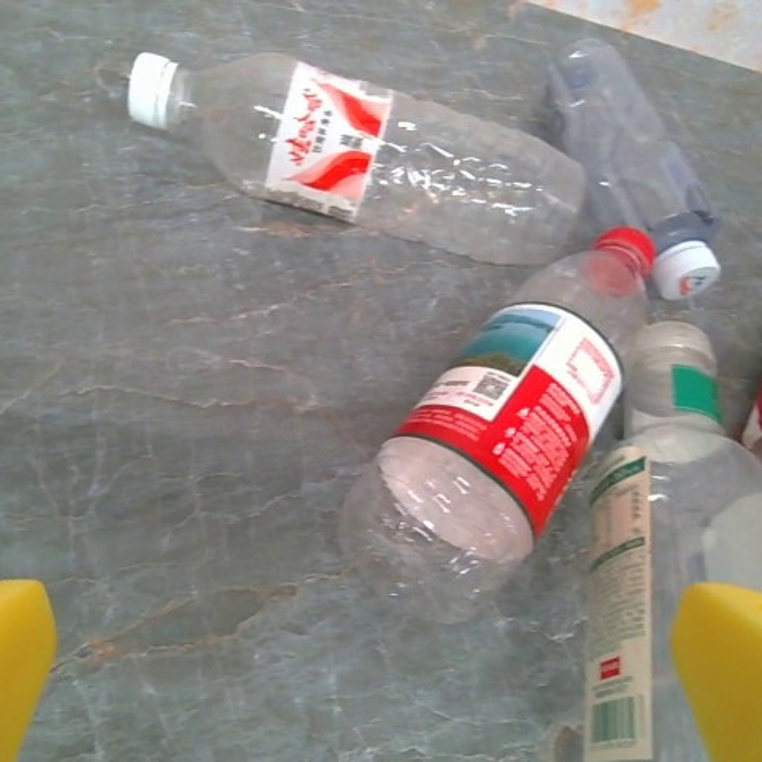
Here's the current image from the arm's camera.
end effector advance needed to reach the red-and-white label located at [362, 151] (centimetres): 23.7
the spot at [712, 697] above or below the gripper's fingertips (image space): below
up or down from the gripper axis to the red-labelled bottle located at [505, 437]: down
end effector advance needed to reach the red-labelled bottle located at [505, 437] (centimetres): 12.2
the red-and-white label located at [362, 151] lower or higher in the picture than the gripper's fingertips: higher
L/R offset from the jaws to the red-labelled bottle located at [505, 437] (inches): right by 2.0
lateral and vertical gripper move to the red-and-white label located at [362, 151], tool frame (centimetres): left by 0.1, then up by 4.2
